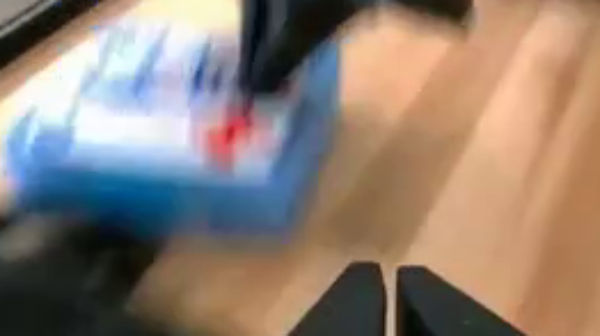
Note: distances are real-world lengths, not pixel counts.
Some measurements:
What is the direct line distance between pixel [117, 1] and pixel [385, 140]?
Approximately 282 mm
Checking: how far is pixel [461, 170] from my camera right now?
Approximately 410 mm
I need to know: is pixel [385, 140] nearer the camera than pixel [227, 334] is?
No
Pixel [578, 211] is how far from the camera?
Approximately 377 mm
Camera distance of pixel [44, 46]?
Approximately 550 mm
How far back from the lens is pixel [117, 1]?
Approximately 600 mm
